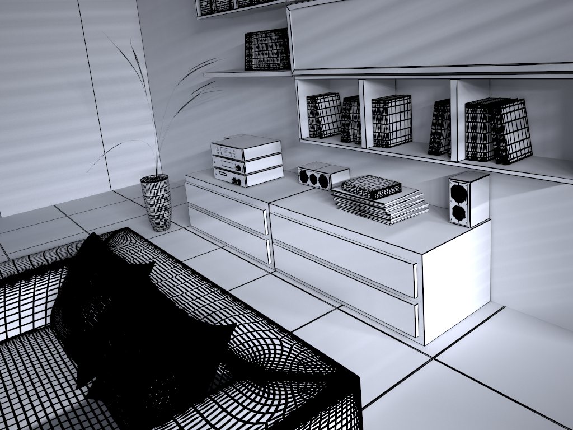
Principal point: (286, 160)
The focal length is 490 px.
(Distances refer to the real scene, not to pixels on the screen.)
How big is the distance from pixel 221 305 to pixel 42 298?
955 millimetres

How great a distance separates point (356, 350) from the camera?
88.4 inches

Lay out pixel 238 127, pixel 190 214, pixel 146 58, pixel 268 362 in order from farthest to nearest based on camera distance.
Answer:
pixel 146 58, pixel 238 127, pixel 190 214, pixel 268 362

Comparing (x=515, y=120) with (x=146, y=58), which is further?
(x=146, y=58)

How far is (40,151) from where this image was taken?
489cm

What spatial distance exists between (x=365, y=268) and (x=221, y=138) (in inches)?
93.3

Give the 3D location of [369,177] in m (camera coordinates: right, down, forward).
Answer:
(0.47, 0.10, 2.79)

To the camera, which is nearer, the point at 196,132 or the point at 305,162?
the point at 305,162

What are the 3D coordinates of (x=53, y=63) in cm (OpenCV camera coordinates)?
(-230, -95, 486)

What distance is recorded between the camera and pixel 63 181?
16.6 feet

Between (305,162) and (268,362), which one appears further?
(305,162)

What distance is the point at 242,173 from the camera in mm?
3348

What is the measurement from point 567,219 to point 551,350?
0.57 metres

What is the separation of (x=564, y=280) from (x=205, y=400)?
1.77 meters

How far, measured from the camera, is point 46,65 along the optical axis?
4822 millimetres

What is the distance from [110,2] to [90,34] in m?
0.40

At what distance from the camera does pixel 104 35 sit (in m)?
5.12

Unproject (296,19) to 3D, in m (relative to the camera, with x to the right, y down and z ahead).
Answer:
(0.06, -0.81, 2.84)

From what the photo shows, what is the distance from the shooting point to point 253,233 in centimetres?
321

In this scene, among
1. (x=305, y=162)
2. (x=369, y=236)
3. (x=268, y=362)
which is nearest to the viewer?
(x=268, y=362)

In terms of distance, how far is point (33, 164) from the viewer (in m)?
4.87

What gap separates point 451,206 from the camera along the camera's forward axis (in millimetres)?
2409

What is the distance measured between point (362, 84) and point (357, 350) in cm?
130
